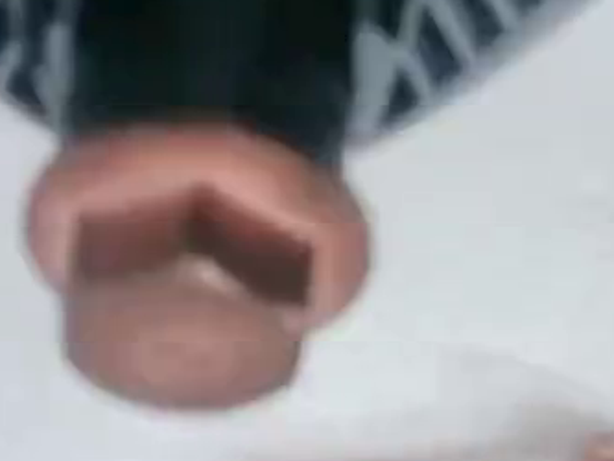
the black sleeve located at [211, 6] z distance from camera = 4.1 in.
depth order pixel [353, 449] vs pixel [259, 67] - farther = Pixel [353, 449].
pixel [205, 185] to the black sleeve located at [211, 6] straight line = 0.9 in.
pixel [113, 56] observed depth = 4.2 in.
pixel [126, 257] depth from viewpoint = 3.9 in.
